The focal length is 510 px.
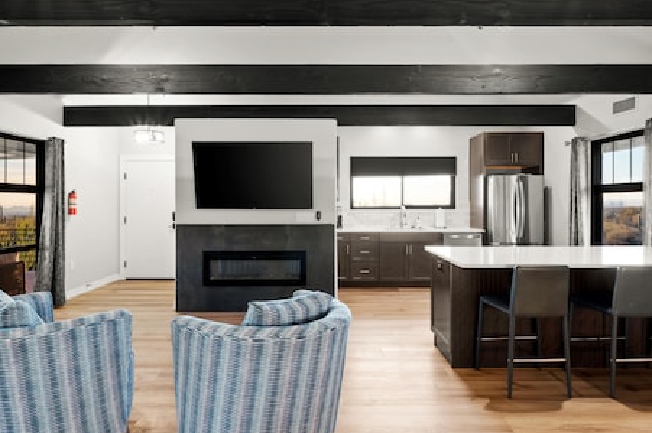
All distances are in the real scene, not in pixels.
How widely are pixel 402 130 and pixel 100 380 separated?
251 inches

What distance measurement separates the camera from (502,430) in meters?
3.01

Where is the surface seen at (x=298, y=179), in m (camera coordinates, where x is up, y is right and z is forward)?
(0.45, -0.33, 6.23)

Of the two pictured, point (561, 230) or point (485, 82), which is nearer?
point (485, 82)

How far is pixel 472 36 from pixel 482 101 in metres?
2.27

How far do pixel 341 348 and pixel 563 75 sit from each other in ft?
11.9

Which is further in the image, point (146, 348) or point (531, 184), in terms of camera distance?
point (531, 184)

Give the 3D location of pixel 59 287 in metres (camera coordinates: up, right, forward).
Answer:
(-0.88, -3.28, 6.49)

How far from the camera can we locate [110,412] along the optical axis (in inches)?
110

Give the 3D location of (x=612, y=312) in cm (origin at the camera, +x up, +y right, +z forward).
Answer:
(-64, 193, 344)

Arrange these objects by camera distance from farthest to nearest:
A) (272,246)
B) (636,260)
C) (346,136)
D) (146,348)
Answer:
1. (346,136)
2. (272,246)
3. (146,348)
4. (636,260)

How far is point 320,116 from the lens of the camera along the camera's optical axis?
6410 millimetres

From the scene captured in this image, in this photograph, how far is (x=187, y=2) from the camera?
2.89m

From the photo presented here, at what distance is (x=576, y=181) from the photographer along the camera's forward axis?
6.13 m

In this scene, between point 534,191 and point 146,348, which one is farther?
point 534,191

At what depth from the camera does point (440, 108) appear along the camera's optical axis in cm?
646

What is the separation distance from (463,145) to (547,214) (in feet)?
5.51

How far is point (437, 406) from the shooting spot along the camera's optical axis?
336 centimetres

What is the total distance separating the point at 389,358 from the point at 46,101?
517 centimetres

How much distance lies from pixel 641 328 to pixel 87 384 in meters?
3.97

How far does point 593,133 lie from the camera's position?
614 centimetres

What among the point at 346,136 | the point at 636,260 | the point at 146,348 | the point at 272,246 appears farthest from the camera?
the point at 346,136

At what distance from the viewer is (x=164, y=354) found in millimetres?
4524
